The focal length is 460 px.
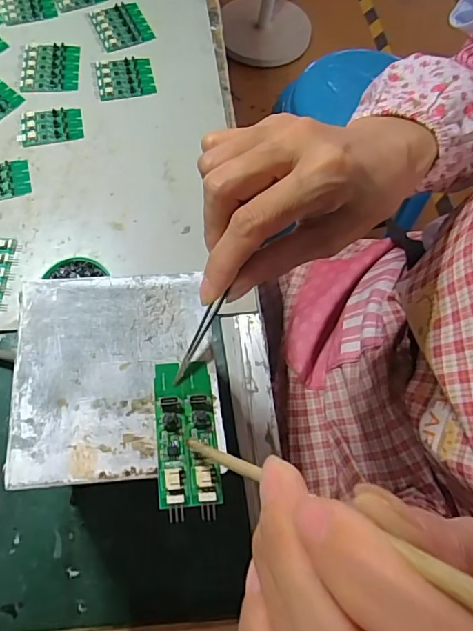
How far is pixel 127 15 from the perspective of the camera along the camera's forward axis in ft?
1.630

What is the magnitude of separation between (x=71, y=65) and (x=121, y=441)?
437mm

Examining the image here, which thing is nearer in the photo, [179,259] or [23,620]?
[23,620]

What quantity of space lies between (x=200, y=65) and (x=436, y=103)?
31.8 centimetres

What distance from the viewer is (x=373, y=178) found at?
216 millimetres

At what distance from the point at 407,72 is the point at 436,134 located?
2.74 inches

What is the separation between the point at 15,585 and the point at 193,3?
0.610 m

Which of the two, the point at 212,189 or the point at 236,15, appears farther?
the point at 236,15

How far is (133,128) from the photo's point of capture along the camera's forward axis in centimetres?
45.2

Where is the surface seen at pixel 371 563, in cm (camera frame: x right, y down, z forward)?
(2.5, 4.6, 10.4)

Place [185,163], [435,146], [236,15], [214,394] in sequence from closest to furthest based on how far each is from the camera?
[214,394], [435,146], [185,163], [236,15]

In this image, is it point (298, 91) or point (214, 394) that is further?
point (298, 91)

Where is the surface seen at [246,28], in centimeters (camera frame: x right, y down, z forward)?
(3.5, -102.2, 150.7)

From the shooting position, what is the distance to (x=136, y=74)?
0.472 metres

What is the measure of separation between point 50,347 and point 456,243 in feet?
0.778

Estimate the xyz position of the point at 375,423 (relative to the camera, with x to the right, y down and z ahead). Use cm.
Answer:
(11.6, 8.7, 44.7)

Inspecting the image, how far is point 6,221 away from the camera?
0.402m

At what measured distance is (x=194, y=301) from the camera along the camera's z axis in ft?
0.825

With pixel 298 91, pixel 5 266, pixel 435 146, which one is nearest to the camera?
pixel 435 146

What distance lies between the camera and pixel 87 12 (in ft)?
1.596

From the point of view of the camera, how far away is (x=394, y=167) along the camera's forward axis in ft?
0.765

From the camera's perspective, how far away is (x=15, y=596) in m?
0.329

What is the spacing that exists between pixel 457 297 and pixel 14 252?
0.345 m
